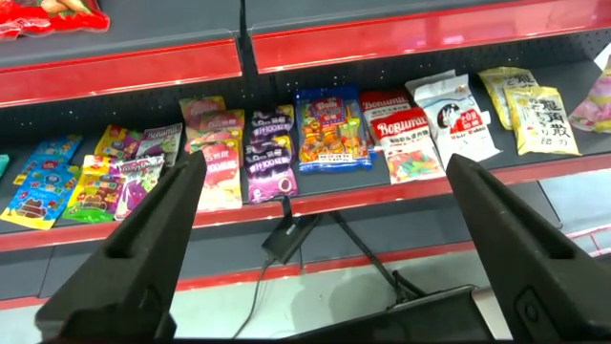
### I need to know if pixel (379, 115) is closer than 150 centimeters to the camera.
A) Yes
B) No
A

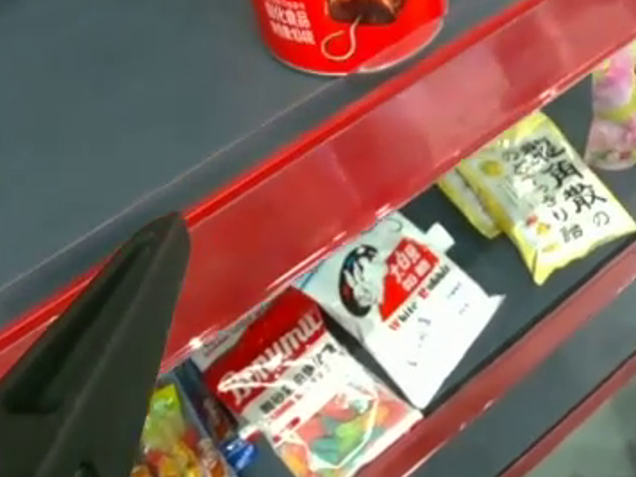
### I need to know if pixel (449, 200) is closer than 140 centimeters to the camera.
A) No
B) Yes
B

